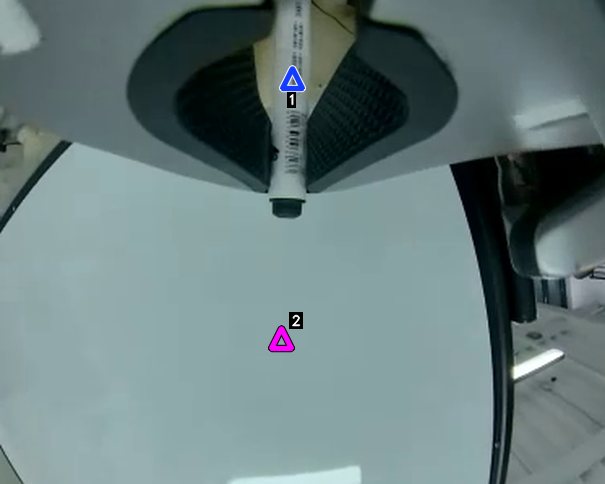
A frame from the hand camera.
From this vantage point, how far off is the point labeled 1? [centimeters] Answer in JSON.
{"answer_cm": 11.7}

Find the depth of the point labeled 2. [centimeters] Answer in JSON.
{"answer_cm": 16.6}

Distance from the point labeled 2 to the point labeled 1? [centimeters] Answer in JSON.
{"answer_cm": 15.9}

